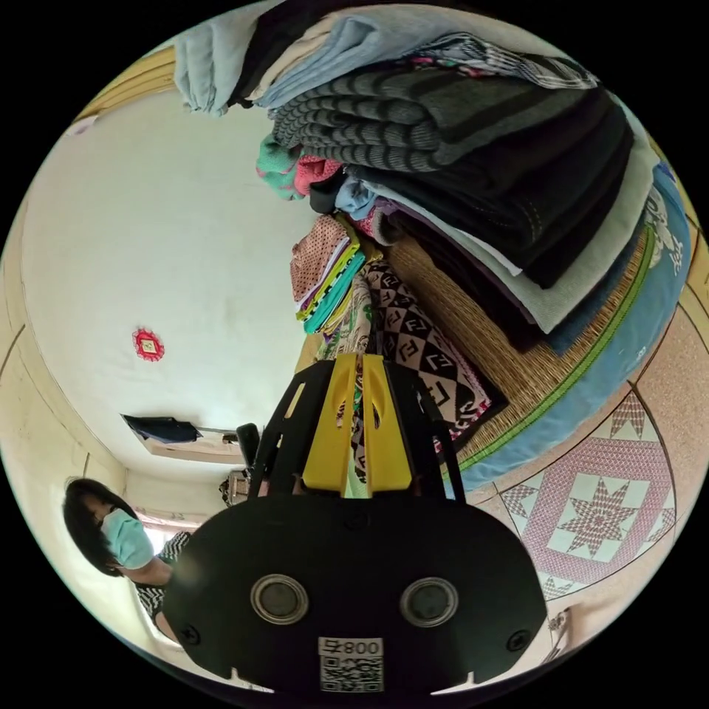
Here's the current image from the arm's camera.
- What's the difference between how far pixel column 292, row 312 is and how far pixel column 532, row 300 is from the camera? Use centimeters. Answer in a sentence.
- Measured from the camera, pixel column 292, row 312 sits behind pixel column 532, row 300 by 95 cm.
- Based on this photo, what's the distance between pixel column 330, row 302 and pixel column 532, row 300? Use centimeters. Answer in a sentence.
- In the real scene, pixel column 330, row 302 and pixel column 532, row 300 are separated by 50 cm, point to point.
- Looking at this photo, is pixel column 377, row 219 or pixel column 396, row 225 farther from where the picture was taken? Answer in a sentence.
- Of pixel column 377, row 219 and pixel column 396, row 225, the one sitting further away is pixel column 377, row 219.
